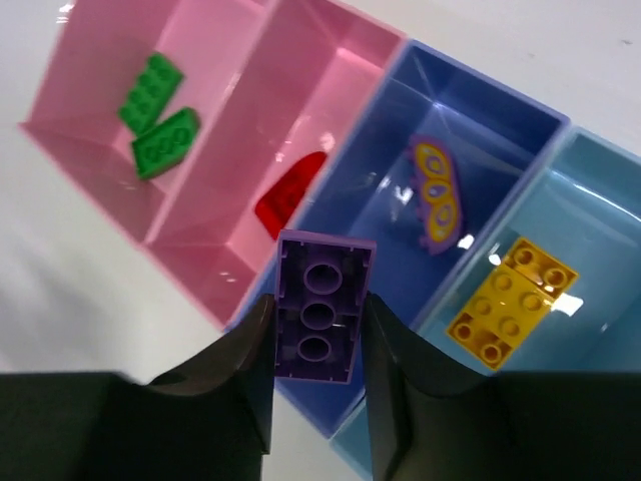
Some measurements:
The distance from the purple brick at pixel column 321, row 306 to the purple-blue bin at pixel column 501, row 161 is 0.140 m.
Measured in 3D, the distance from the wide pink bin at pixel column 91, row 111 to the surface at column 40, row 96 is 0.037 m.
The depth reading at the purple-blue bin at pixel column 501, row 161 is 0.213 m.
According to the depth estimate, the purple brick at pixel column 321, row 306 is 0.137 m from the camera.
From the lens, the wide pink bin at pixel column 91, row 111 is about 0.307 m away.
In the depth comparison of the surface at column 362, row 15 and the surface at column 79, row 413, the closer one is the surface at column 79, row 413.
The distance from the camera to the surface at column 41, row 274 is 0.381 m.
